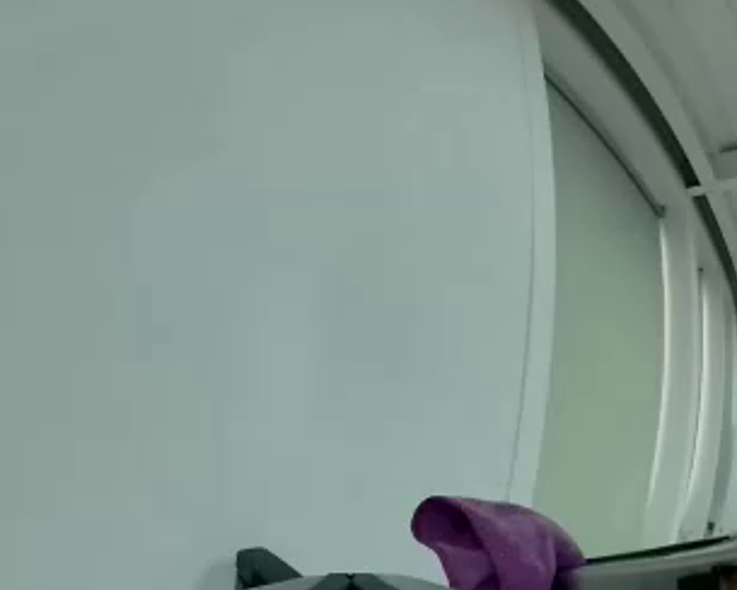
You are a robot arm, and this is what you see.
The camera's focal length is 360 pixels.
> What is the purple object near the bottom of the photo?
A piece of cloth
> More than 2000 millimeters between the camera and the surface at [576, 460]? Write 1 for yes and 0 for no.
0
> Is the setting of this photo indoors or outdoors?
Indoors
> What's the camera's distance to the surface at [281, 518], in millimetres? Tell me briefly.
About 412 millimeters from the camera.
> Does the surface at [27, 436] lie beyond 100 millimeters of the camera? Write 1 for yes and 0 for no.
1
> Is it the case that the spot at [264, 567] lies farther from the camera than the cloth at [496, 545]? Write 1 for yes and 0 for no.
1
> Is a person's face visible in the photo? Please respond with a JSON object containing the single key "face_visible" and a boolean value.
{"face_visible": false}
